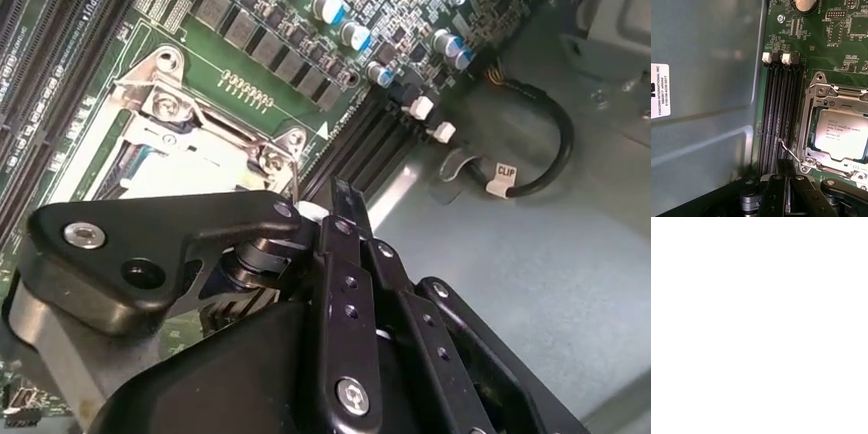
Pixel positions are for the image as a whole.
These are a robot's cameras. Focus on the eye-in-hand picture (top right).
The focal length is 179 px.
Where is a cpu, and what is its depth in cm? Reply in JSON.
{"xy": [844, 133], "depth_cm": 15.5}
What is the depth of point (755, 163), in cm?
20.7
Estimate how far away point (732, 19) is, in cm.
14.1
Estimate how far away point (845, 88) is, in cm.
15.4
